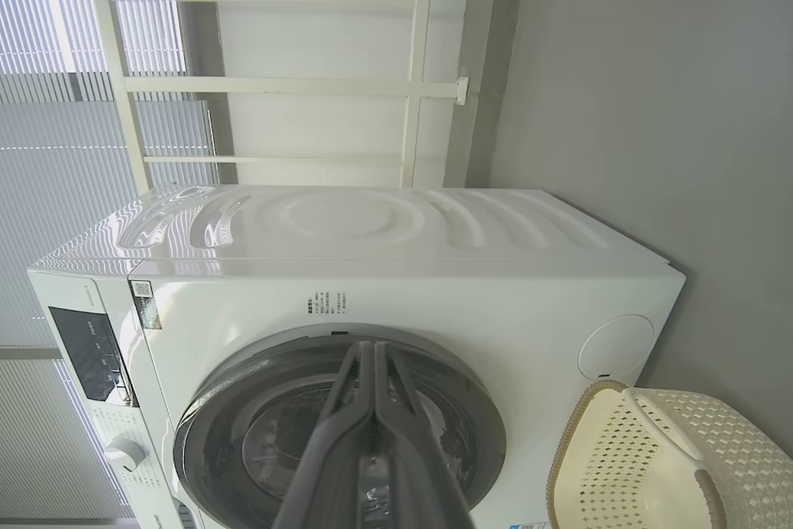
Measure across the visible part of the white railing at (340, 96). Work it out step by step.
Physical span ≈ 88.9 cm
Opposite edges: (114, 96), (465, 96)
Span in pixels = 465 - 114 = 351 px
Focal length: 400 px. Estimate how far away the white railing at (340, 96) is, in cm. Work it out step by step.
Distance from the camera = focal length * physical span / span in pixels = 400 * 88.9 / 351 = 101.3 cm
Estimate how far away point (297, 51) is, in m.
1.050
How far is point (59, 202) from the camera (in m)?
1.170
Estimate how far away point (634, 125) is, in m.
0.591
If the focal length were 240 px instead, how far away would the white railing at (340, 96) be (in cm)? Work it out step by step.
Distance from the camera = focal length * physical span / span in pixels = 240 * 88.9 / 351 = 60.8 cm
